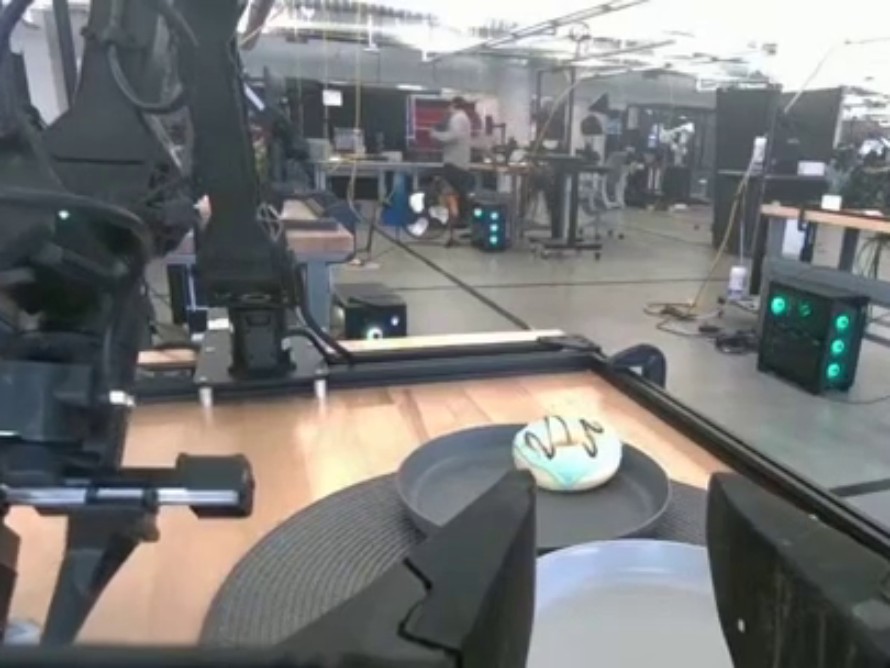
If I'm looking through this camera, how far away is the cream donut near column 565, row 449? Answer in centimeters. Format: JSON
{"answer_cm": 53}
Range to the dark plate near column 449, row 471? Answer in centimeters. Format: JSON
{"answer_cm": 55}
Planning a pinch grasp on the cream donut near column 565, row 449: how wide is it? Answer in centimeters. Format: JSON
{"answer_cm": 8}
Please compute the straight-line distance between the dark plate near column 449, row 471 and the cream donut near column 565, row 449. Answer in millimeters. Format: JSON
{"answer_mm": 93}
